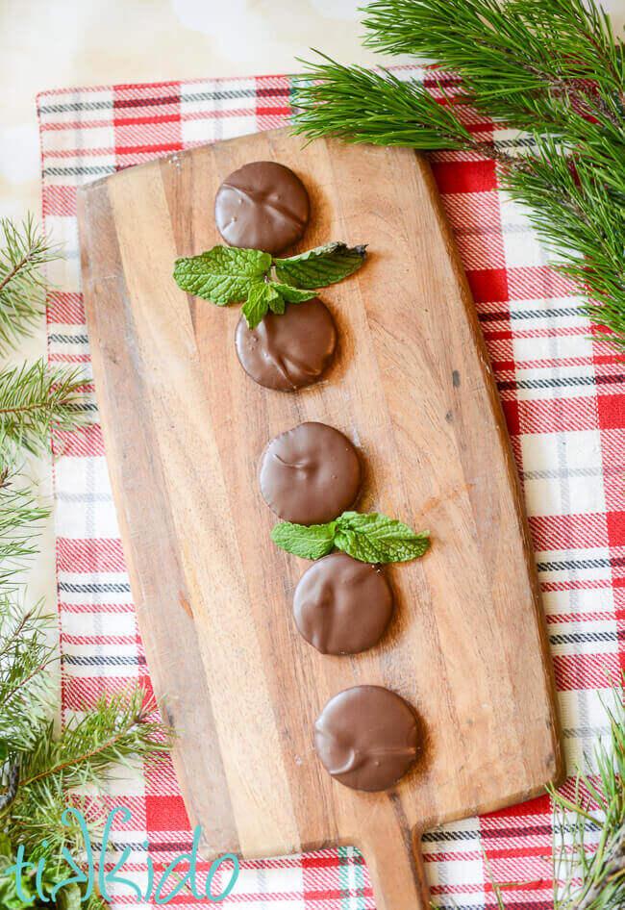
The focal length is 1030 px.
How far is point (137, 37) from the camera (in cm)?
48.5
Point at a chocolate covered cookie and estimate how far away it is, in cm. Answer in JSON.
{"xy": [367, 738], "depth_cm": 43.8}
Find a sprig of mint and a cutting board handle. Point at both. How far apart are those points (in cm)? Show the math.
Sprig of mint: pixel (257, 279), depth ≈ 45.0 cm
Cutting board handle: pixel (394, 861), depth ≈ 44.3 cm
Gap across the image ≈ 25.8 cm
Depth gap = 45.0 − 44.3 = 0.7 cm
Straight-line distance = √(gap across the image² + depth gap²) = √(25.8² + 0.7²) = 25.8 cm
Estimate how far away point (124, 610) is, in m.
0.477
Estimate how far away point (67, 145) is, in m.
0.485
